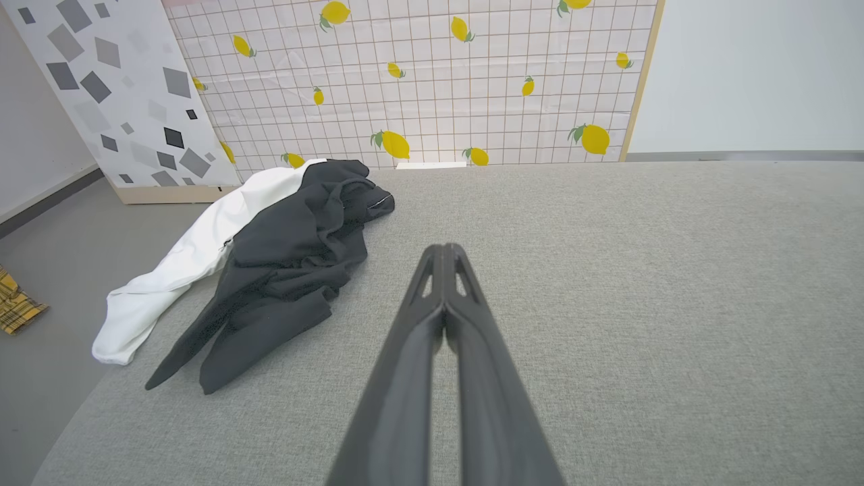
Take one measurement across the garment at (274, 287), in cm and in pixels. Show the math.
Actual size: about 24.5 cm
Opposite edges: (208, 394), (354, 160)
Apparent size = sqrt((354 - 208)^2 + (394 - 160)^2) = 276 px
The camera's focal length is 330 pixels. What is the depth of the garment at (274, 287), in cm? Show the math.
Distance from the camera = focal length * actual size / apparent size = 330 * 24.5 / 276 = 29.3 cm
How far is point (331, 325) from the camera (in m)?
0.272
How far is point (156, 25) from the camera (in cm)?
83.2
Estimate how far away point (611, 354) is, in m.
0.232
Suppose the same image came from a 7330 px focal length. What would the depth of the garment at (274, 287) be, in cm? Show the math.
Distance from the camera = focal length * actual size / apparent size = 7330 * 24.5 / 276 = 650.7 cm
